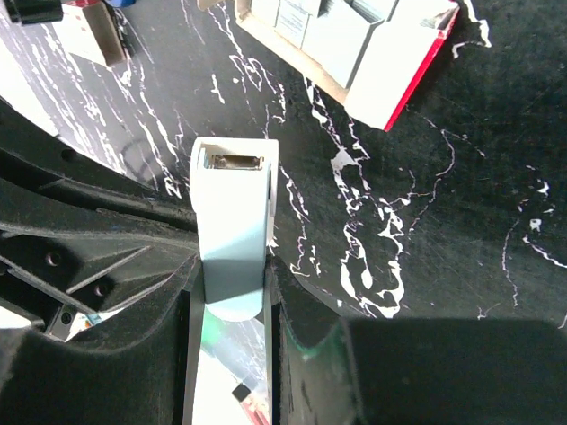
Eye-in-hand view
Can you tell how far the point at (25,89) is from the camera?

578 millimetres

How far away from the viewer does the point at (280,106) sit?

176 millimetres

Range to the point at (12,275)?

172 millimetres

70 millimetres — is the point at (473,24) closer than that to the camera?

no

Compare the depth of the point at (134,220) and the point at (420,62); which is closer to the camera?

the point at (420,62)

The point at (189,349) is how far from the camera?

101 millimetres

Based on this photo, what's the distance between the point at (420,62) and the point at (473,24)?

16 millimetres

